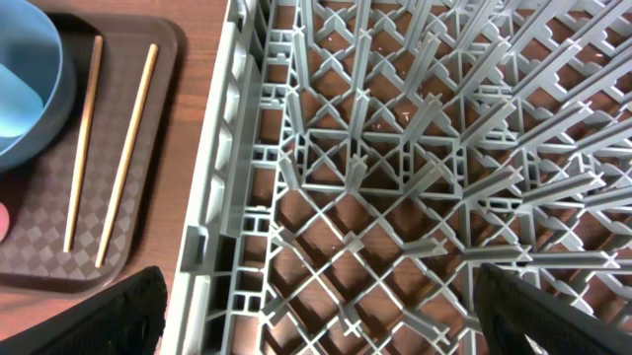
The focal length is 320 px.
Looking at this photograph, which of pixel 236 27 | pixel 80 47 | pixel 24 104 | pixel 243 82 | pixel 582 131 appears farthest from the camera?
pixel 80 47

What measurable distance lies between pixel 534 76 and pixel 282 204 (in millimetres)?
257

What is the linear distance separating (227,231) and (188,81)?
0.19m

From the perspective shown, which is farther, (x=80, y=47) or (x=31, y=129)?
(x=80, y=47)

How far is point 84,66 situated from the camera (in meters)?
0.36

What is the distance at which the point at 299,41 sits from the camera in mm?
263

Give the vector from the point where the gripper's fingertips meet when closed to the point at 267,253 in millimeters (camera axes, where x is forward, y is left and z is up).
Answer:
(188, 40, -34)

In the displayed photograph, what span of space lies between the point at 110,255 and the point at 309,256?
18.8 cm

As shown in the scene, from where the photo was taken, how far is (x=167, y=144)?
331mm

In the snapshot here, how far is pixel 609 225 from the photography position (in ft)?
0.91

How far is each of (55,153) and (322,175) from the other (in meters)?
0.28

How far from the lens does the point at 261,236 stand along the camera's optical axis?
0.30m

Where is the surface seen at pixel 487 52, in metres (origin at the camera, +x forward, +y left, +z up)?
(0.262, -0.144, 0.102)

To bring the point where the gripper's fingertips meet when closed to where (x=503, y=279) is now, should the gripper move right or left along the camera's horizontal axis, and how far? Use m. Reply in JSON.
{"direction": "right", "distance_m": 0.049}

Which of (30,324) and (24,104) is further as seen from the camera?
(24,104)

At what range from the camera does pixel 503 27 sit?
342 millimetres

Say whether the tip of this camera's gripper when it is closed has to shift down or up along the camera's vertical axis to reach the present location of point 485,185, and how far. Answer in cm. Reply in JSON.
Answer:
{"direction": "up", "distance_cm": 2.7}

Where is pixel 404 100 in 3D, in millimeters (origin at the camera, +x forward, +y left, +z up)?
(329, -94, 78)

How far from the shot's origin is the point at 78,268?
0.30m

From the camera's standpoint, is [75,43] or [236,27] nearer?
[236,27]

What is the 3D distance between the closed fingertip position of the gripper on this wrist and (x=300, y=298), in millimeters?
204

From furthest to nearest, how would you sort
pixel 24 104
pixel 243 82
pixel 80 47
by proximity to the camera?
1. pixel 80 47
2. pixel 24 104
3. pixel 243 82

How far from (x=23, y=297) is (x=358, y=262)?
12.30 inches

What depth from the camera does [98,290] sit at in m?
0.29

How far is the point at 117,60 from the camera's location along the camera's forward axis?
0.36 metres

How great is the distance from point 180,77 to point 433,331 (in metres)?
0.35

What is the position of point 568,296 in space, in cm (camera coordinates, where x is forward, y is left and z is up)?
(26.5, -21.3, -10.1)
